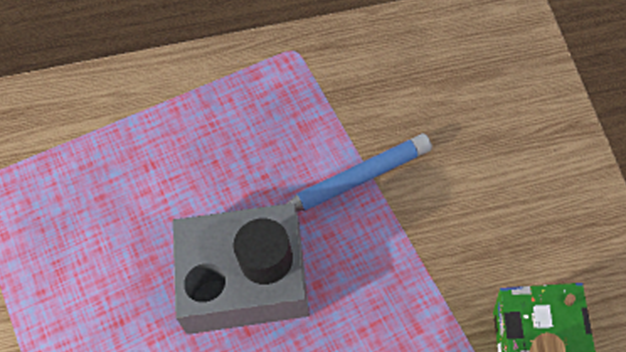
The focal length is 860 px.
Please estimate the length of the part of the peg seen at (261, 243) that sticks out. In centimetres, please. 3
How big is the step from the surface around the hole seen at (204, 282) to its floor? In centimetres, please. 3
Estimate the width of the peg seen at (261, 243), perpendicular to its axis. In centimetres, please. 4
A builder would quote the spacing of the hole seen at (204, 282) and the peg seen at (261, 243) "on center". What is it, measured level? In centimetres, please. 5
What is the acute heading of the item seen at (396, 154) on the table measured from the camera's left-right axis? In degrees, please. 26
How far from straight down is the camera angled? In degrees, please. 29
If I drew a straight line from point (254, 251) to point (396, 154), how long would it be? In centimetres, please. 16
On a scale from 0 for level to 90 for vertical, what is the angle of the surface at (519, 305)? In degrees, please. 0
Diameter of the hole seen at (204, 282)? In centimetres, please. 3
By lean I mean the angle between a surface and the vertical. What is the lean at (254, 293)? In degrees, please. 89
